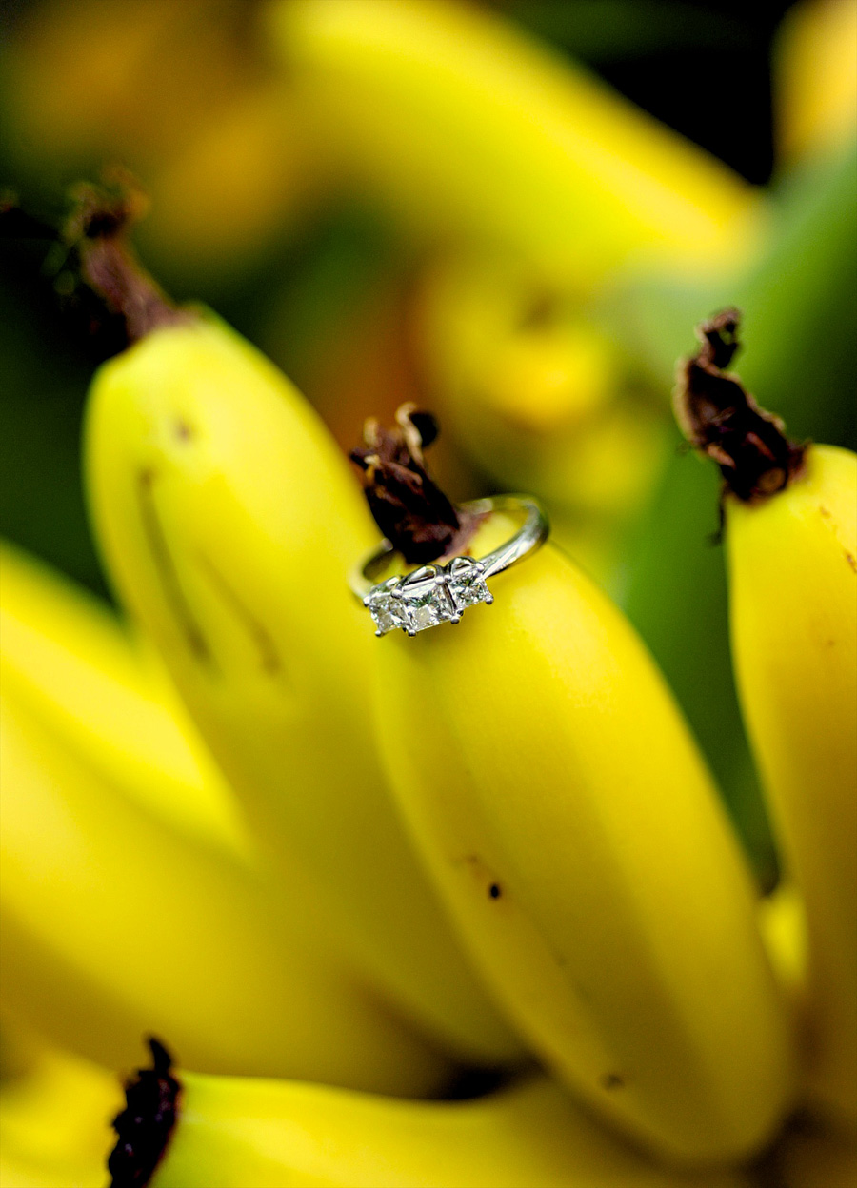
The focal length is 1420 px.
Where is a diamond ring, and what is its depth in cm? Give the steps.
Pixel: (448, 579)
Edges: (372, 614), (546, 520)
Apparent size = sqrt((546 - 372)^2 + (614 - 520)^2) = 198 px
Physical size: about 2.0 cm
Distance = focal length * physical size / apparent size = 1420 * 2.0 / 198 = 14.3 cm
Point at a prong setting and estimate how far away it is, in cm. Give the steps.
Pixel: (428, 597)
Edges: (371, 614), (484, 579)
Apparent size = sqrt((484 - 371)^2 + (614 - 579)^2) = 118 px
Physical size: about 1.2 cm
Distance = focal length * physical size / apparent size = 1420 * 1.2 / 118 = 14.4 cm
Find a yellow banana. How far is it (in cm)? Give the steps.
Pixel: (269, 643)
Edges: (151, 334), (472, 1059)
Apparent size = sqrt((472 - 151)^2 + (1059 - 334)^2) = 793 px
Physical size: about 9.8 cm
Distance = focal length * physical size / apparent size = 1420 * 9.8 / 793 = 17.5 cm
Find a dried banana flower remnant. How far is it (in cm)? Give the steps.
Pixel: (732, 416)
Edges: (697, 328), (768, 494)
Apparent size = sqrt((768 - 697)^2 + (494 - 328)^2) = 181 px
Physical size: about 1.8 cm
Distance = focal length * physical size / apparent size = 1420 * 1.8 / 181 = 14.1 cm
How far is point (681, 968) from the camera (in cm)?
15.5
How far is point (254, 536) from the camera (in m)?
0.171
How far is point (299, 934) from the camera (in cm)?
20.1
